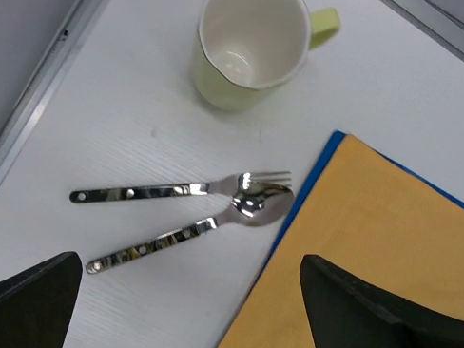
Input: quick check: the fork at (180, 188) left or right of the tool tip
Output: Left for the fork at (180, 188).
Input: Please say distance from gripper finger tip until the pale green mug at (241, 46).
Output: Something like 23.9 centimetres.
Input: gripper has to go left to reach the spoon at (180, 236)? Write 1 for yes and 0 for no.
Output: 1
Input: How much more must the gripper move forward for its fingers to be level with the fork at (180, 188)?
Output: Approx. 17.2 centimetres.
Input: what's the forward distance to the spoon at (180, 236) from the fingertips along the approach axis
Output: Still 13.5 centimetres.
